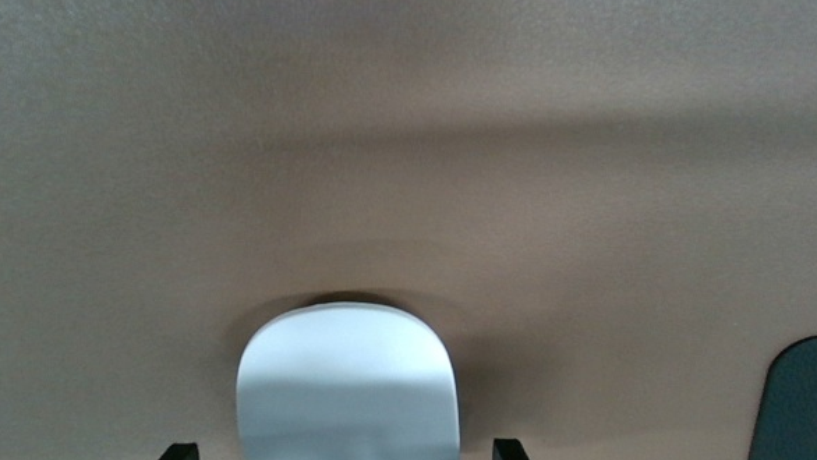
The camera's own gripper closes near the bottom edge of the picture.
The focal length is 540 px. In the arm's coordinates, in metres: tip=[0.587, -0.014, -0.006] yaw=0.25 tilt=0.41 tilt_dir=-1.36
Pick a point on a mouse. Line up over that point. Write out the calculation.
Mouse: at (349, 425)
Where the gripper would land: (348, 455)
Offset right in the image ≈ 0.002 m
Offset up in the image ≈ 0.021 m
Image right, in the arm's axes = (cos(yaw), sin(yaw)) = (cos(0.25), sin(0.25)) = (0.969, 0.247)
Image up, in the arm's axes = (-sin(yaw), cos(yaw)) = (-0.247, 0.969)
Move = offset right × image right + offset up × image up = 0.002 × (0.969, 0.247) + 0.021 × (-0.247, 0.969) = (-0.003, 0.021) m
Target = tip + move = (0.587, -0.014) + (-0.003, 0.021) = (0.584, 0.007) m
Length of the move = √((-0.003)² + 0.021²) = 0.021 m
Already lined up (within 0.02 m)? 0.021 ≥ 0.02, so no
